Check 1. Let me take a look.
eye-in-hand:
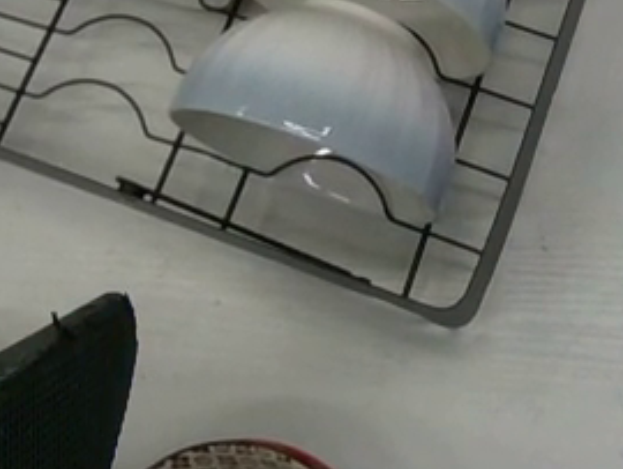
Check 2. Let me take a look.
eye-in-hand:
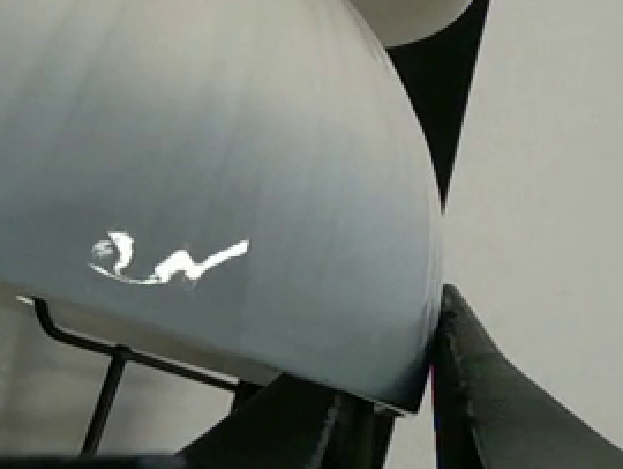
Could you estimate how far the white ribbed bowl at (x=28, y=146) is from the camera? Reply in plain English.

8.2 cm.

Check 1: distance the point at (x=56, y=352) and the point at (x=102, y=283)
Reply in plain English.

I get 33.9 cm.

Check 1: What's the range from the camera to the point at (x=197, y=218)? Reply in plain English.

44.9 cm, roughly.

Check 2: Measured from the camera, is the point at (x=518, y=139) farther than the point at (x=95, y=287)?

yes

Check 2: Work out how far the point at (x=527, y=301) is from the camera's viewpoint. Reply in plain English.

Maybe 32.3 cm.

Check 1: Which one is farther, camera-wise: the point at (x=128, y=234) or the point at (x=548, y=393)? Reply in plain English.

The point at (x=128, y=234) is further away.

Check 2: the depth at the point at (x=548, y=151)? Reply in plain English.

About 32.8 cm from the camera.

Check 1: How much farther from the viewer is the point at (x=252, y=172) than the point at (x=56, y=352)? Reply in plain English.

Approximately 30.7 cm.

